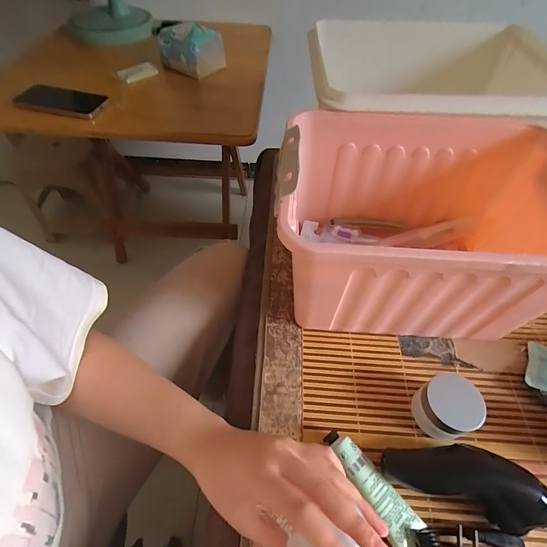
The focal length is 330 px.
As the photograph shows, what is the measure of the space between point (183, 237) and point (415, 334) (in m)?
0.74

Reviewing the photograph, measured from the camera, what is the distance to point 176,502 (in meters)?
0.66

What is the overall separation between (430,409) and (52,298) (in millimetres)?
370

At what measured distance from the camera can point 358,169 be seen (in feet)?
1.39

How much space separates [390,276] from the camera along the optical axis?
0.29 m

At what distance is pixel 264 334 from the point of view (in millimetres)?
396

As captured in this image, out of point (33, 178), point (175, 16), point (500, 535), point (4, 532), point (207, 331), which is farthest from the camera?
point (33, 178)

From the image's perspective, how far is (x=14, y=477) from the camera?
0.23 meters

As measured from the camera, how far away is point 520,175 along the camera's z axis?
38.2cm

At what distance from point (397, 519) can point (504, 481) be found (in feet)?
0.30

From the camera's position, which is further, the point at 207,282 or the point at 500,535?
the point at 207,282

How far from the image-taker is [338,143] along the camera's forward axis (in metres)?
0.40

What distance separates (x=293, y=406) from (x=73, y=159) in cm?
90.0

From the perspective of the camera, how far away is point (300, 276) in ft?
1.03

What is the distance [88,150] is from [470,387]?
1.01 metres

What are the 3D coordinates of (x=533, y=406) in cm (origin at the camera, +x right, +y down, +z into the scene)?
(27.6, 14.1, 35.1)

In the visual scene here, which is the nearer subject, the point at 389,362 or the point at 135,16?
the point at 389,362

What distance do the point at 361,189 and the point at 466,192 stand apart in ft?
0.41

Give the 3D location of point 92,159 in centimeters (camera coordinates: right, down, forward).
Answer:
(-50.1, -31.6, 91.9)

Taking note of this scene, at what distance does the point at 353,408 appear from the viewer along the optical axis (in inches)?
13.67

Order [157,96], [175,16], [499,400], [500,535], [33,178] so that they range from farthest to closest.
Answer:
[33,178] → [175,16] → [157,96] → [499,400] → [500,535]

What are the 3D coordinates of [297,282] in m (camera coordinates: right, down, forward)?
(0.024, 0.009, 0.328)

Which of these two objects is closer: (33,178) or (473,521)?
(473,521)
